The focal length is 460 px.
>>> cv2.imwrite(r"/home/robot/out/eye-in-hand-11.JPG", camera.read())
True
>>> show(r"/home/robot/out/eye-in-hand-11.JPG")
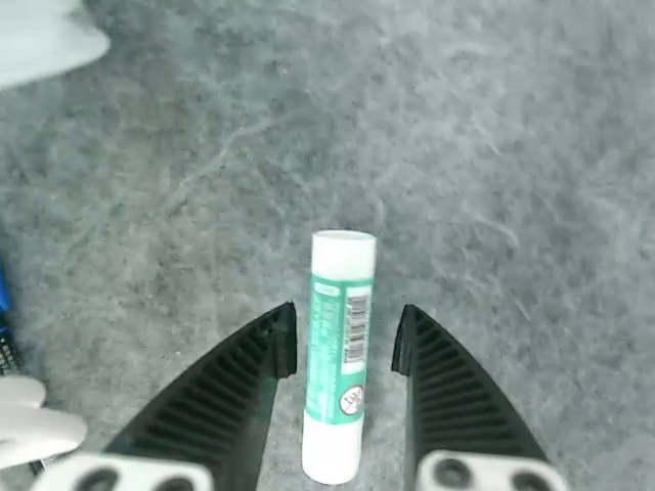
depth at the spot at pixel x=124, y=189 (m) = 0.148
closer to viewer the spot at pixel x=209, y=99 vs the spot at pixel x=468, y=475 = spot at pixel x=468, y=475
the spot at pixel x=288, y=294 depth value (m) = 0.157
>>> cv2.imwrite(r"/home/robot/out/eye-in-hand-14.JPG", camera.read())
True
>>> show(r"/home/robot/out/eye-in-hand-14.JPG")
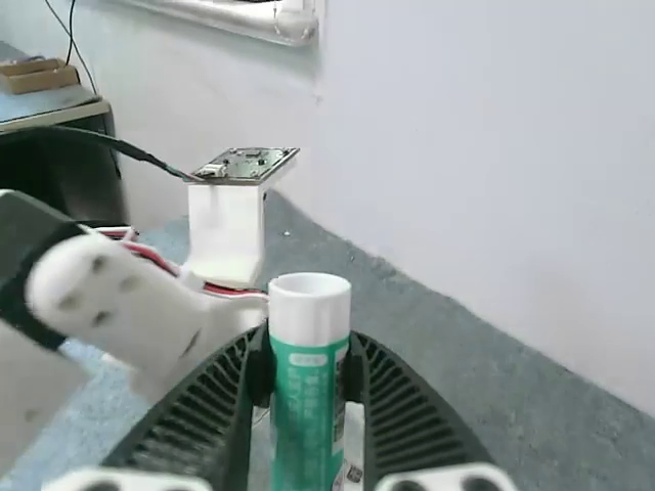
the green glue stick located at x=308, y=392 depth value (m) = 0.114
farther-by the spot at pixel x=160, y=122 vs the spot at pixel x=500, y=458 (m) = 0.545
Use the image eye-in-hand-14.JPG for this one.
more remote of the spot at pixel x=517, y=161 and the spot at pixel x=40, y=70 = spot at pixel x=40, y=70
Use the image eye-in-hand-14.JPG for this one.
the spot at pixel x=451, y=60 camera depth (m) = 0.435
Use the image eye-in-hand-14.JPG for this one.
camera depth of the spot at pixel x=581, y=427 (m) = 0.406
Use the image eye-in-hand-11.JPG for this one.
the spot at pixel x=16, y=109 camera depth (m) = 0.142
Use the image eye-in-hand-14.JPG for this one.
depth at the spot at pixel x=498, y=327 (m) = 0.506
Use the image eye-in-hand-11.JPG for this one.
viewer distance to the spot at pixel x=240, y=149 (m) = 0.149
